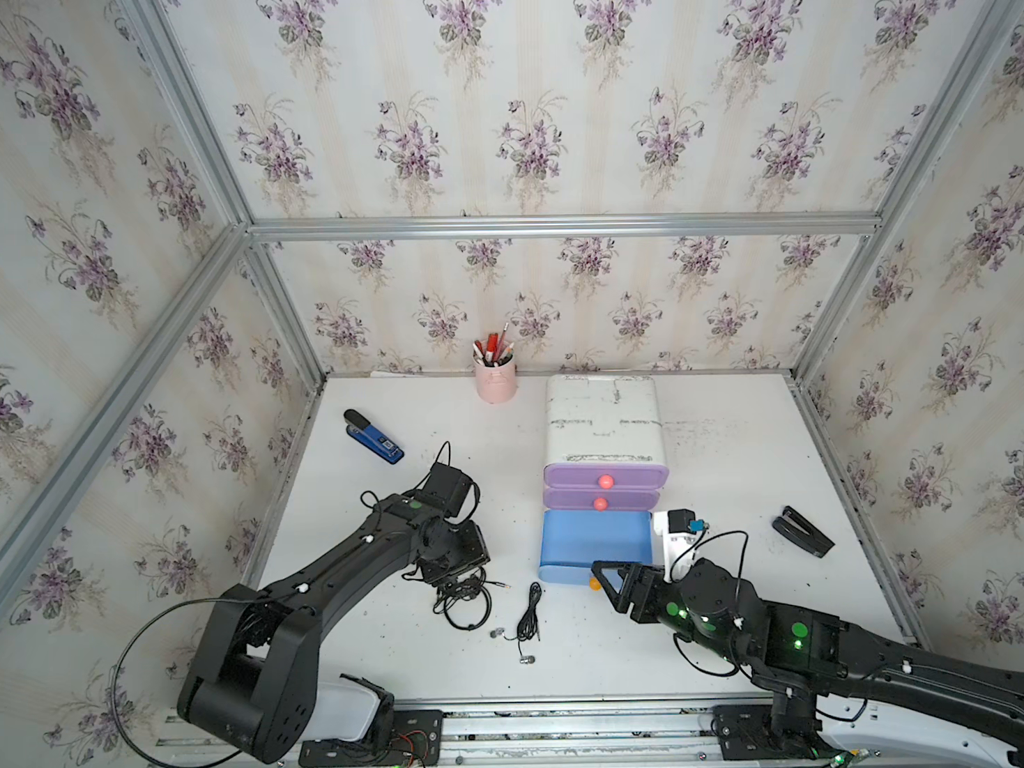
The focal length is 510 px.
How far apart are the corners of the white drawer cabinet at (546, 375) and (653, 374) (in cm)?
18.9
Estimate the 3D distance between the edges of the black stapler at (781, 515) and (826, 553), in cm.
9.7
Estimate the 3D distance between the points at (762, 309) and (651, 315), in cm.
24.8
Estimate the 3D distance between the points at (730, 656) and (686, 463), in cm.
56.7
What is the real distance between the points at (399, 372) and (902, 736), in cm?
113.0
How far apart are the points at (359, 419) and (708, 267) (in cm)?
80.1
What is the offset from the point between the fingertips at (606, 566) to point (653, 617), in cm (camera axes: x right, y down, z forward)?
4.8, 3.9, -8.3
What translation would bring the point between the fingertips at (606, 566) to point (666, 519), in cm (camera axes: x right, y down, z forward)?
6.9, -7.7, -5.7
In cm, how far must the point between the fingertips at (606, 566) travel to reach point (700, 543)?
14.7
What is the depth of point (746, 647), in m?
0.520
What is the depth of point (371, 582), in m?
0.547
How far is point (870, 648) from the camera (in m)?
0.508
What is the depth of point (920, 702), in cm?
48.4
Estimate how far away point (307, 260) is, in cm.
102.9
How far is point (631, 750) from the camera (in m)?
0.741
